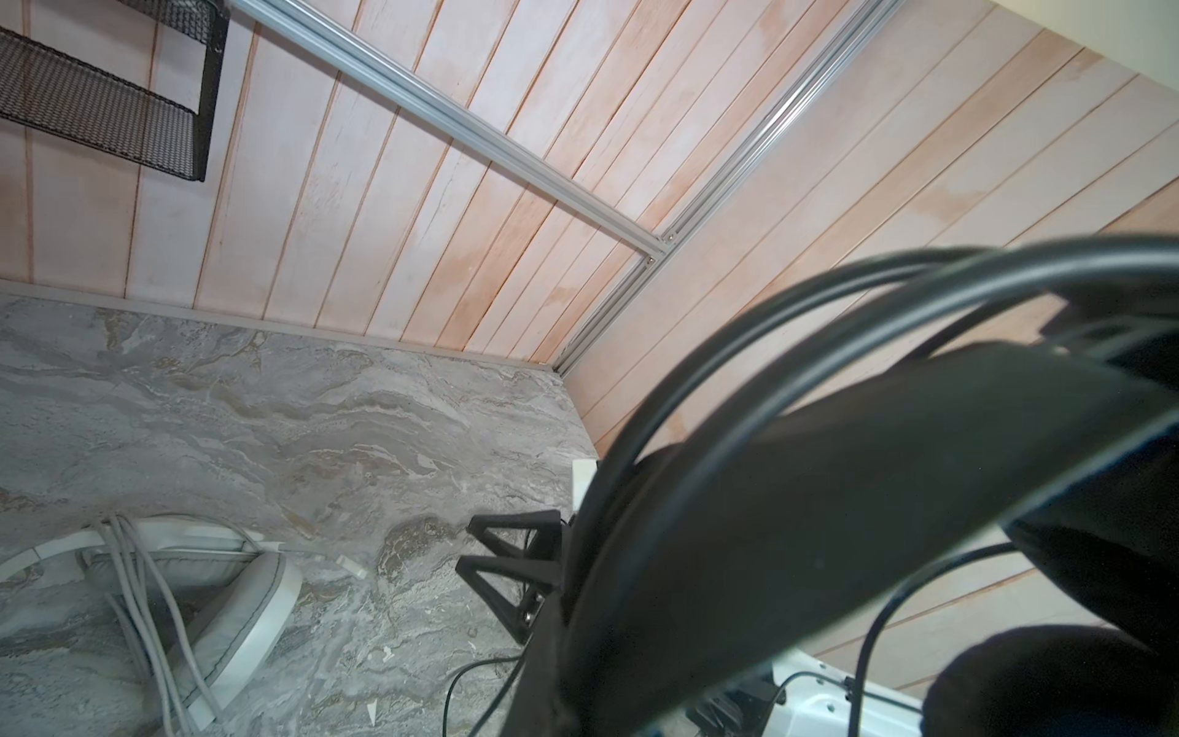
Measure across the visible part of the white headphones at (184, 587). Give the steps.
Actual span ~ 16.0 cm
Opposite edges: (108, 516), (264, 661)
Span in pixels = sqrt((264 - 108)**2 + (661 - 516)**2) = 213 px
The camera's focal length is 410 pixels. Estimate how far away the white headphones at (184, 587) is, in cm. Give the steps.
Distance from the camera = focal length * actual span / span in pixels = 410 * 16.0 / 213 = 30.8 cm
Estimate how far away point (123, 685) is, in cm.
32.8
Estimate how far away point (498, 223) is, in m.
0.702
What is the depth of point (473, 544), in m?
0.603
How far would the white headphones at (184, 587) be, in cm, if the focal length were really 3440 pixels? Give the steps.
Distance from the camera = focal length * actual span / span in pixels = 3440 * 16.0 / 213 = 258.4 cm
